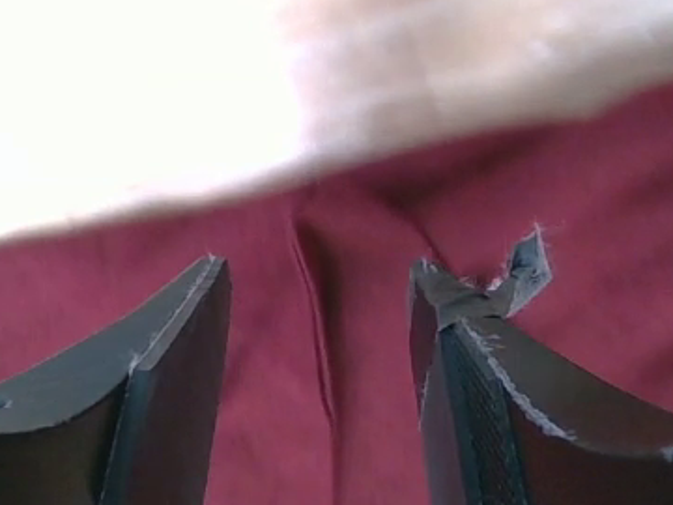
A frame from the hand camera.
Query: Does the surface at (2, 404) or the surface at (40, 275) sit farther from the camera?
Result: That's the surface at (40, 275).
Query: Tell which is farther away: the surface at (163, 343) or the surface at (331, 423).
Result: The surface at (331, 423) lies farther out.
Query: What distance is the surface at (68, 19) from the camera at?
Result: Roughly 202 millimetres.
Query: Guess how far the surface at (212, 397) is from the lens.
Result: I'd say 133 millimetres.
